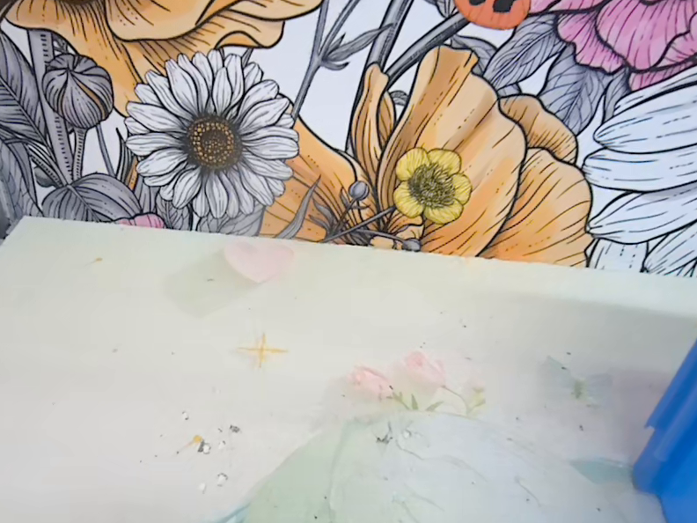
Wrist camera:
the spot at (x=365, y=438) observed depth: 0.314 m
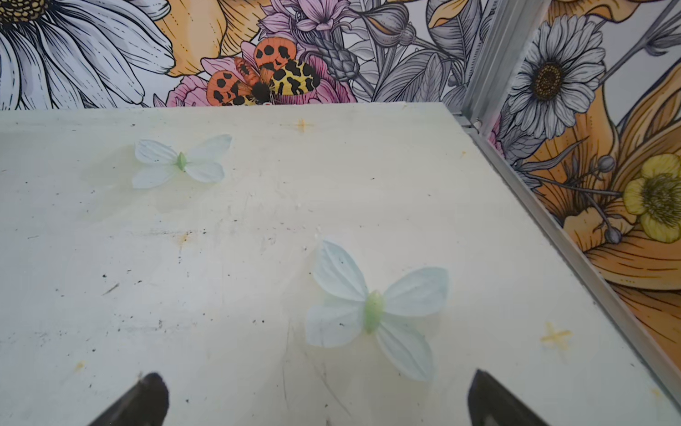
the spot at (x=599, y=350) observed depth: 0.219 m
